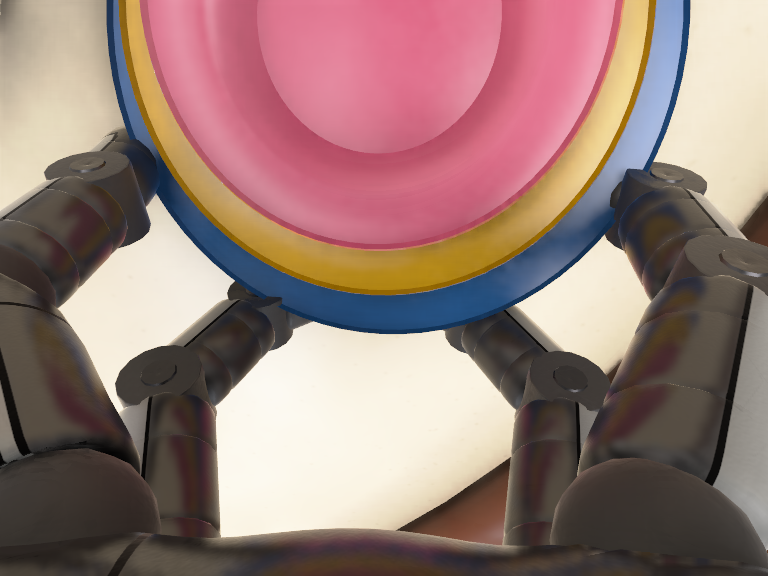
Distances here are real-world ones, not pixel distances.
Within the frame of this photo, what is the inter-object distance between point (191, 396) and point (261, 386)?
10.6 centimetres

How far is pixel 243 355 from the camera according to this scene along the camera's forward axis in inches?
4.46

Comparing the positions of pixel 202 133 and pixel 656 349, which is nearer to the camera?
pixel 656 349

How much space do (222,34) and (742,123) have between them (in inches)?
5.46

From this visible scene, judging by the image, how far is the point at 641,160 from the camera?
0.336 ft

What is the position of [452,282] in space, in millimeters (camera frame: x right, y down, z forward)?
(16, -1, 111)

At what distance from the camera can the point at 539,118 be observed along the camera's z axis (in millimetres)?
93

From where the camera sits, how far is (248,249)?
11.3cm

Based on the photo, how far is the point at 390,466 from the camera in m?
0.241

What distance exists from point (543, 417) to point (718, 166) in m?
0.102

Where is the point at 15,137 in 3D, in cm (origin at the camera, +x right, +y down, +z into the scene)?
(-10.6, -4.3, 13.4)

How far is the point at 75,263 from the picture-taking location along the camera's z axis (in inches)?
3.31

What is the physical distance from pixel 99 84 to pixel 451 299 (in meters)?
0.110

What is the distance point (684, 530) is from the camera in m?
0.041

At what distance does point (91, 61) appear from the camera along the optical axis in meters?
0.122

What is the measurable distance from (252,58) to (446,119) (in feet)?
0.143

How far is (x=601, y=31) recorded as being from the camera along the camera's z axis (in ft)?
0.282

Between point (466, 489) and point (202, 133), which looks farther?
point (466, 489)

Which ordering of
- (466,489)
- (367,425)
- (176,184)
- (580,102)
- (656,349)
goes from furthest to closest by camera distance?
(466,489) > (367,425) > (176,184) > (580,102) > (656,349)

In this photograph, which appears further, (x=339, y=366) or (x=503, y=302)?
(x=339, y=366)

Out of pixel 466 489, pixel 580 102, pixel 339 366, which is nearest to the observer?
pixel 580 102

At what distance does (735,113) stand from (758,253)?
0.255ft

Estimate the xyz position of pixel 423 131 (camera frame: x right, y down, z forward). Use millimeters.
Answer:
(9, -35, 104)
